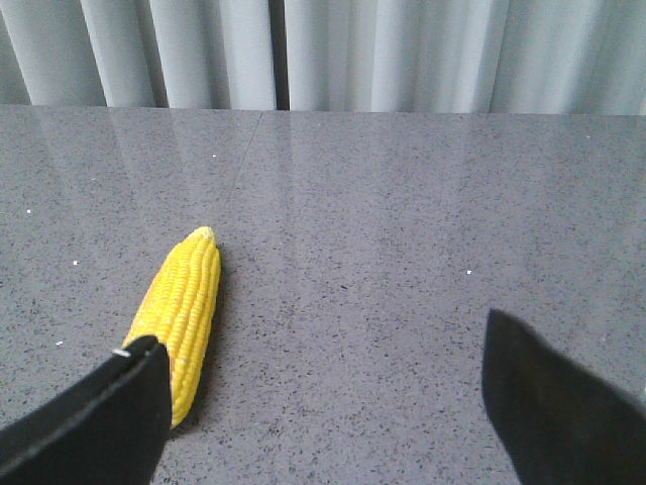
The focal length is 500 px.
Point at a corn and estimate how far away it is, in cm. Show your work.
Location: (178, 305)
Endpoints: (136, 314), (209, 331)
Size in the image = sqrt((209 - 136)^2 + (331 - 314)^2) = 75 px
True size ≈ 4.7 cm
Distance from the camera = focal length * true size / size in the image = 500 * 4.7 / 75 = 31.3 cm
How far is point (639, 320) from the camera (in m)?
0.370
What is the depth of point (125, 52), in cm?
68.1
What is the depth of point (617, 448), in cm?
6.8
